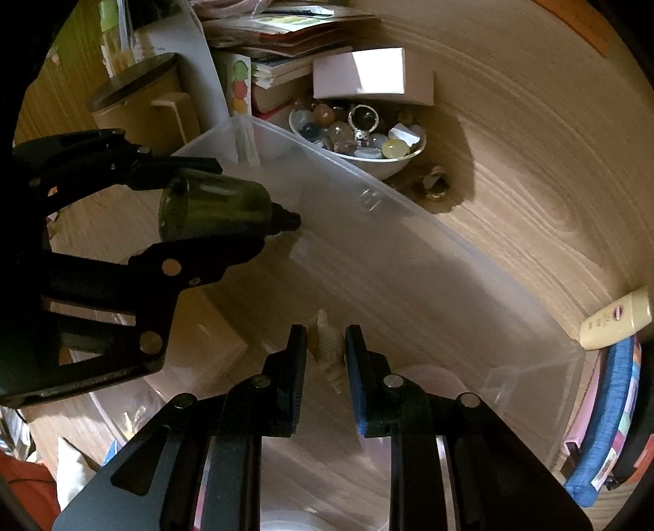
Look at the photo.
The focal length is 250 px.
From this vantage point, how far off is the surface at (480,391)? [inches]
5.3

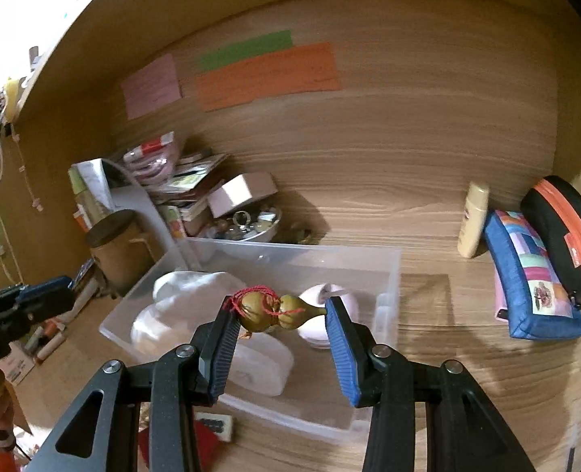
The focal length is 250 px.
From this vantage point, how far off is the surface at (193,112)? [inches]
13.3

